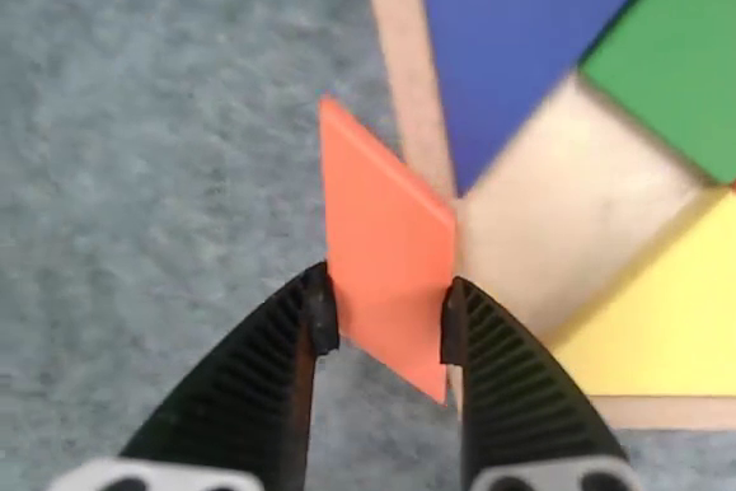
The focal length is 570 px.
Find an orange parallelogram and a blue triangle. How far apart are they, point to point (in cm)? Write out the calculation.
Orange parallelogram: at (388, 239), depth ≈ 12.4 cm
Blue triangle: at (507, 10), depth ≈ 11.5 cm
Gap in the image plane ≈ 5.3 cm
Depth gap = 12.4 - 11.5 = 0.9 cm
Total distance = sqrt(gap in the image plane^2 + depth gap^2) = sqrt(5.3^2 + 0.9^2) = 5.4 cm
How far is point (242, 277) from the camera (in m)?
0.158
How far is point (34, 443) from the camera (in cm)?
20.5
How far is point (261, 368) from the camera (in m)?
0.099
